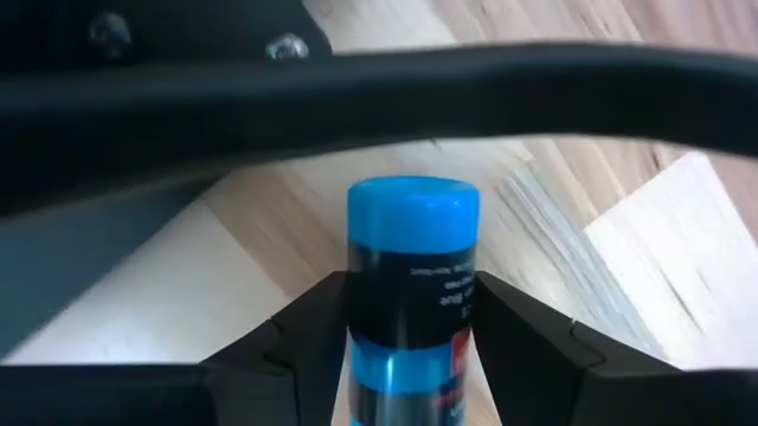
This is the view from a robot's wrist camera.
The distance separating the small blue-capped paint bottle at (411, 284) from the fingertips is 1 inch.
